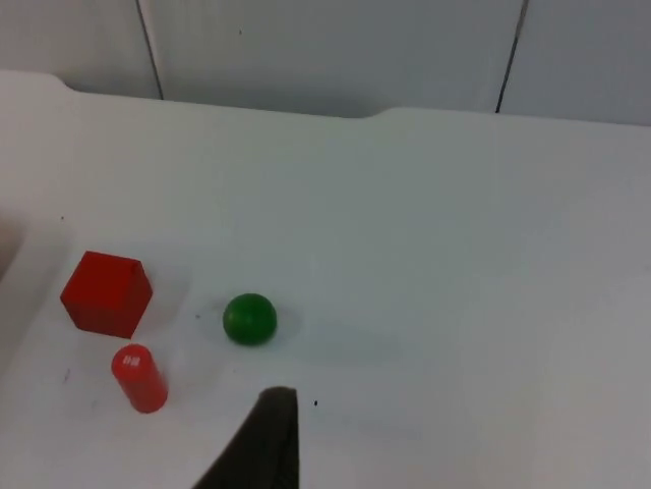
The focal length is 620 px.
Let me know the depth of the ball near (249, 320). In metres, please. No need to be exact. Estimated at 0.50 metres.
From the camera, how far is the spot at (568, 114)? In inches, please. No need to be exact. That's 28 inches.
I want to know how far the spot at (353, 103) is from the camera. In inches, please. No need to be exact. I'd estimate 29 inches.
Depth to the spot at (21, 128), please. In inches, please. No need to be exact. About 28 inches.
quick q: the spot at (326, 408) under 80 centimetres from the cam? Yes.
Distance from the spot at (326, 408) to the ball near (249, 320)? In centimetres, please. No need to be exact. About 9 centimetres apart.
